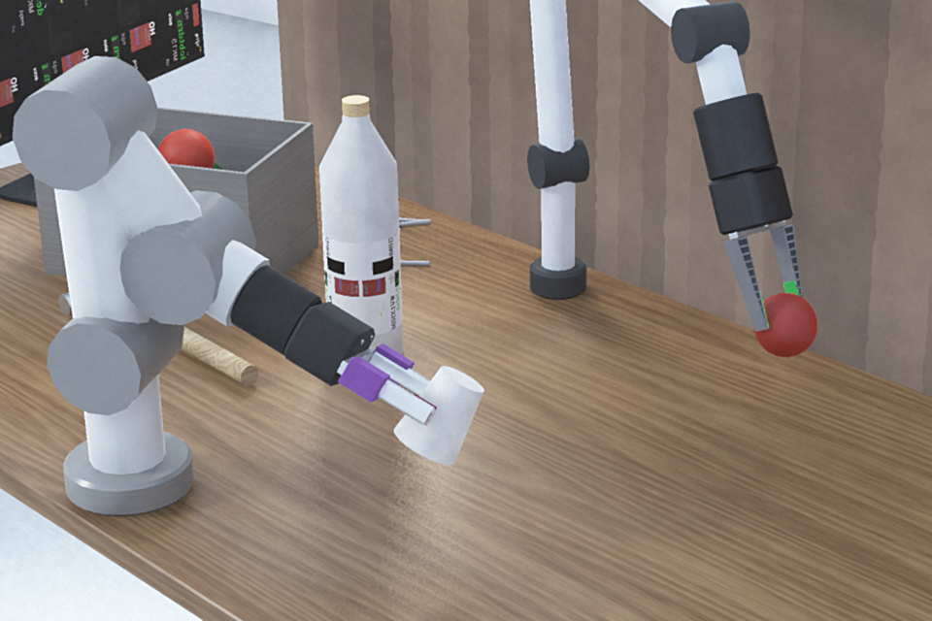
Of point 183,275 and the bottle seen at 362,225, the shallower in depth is point 183,275.
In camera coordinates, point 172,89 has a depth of 605 centimetres.
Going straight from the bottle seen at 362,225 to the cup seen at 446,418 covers 41 centimetres.
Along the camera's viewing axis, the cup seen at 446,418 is 190 centimetres out.
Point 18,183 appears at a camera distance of 286 centimetres.
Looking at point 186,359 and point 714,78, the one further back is point 186,359.
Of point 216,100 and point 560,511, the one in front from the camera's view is point 560,511.
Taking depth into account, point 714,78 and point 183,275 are 55 centimetres apart.
